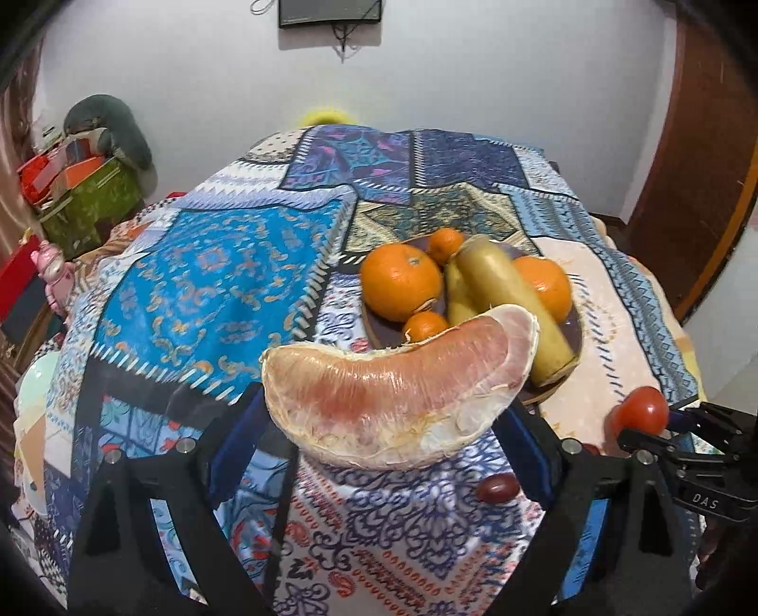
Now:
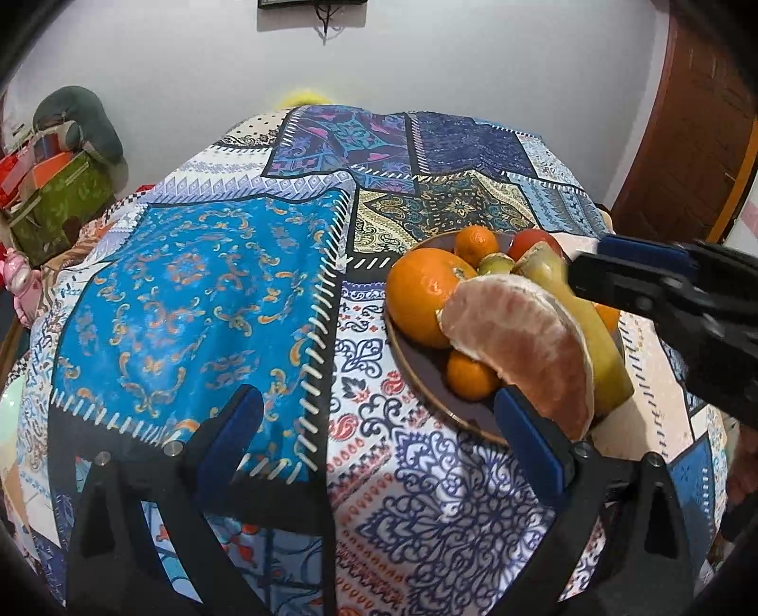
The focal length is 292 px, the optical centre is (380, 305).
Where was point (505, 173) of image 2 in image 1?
[497, 185]
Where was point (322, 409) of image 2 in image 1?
hidden
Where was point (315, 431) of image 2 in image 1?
hidden
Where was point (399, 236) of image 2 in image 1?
[387, 239]
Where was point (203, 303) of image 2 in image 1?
[224, 284]
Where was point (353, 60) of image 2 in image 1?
[370, 78]
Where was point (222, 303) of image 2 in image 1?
[238, 284]
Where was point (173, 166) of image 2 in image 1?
[200, 176]
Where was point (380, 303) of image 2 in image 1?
[360, 289]
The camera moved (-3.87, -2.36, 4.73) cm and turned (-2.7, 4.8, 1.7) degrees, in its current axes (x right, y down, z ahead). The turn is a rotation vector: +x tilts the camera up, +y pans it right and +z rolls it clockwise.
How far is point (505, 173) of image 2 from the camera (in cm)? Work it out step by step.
Same point in image 1: (497, 185)
Lens distortion: too large to triangulate
Depth ≈ 37.6 cm
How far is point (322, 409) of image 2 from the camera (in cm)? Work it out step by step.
Same point in image 1: hidden, so can't triangulate
Depth ≈ 14.3 cm
